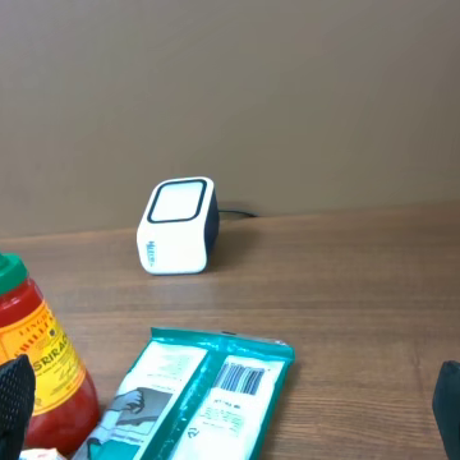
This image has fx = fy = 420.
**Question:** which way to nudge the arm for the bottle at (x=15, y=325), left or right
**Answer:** Left

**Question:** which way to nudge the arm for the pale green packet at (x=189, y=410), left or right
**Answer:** Left

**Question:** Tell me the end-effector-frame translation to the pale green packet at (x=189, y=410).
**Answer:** 0.034 m left; 0.174 m down; 0.146 m forward

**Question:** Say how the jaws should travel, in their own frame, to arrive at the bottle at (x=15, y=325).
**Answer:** 0.141 m left; 0.094 m down; 0.141 m forward

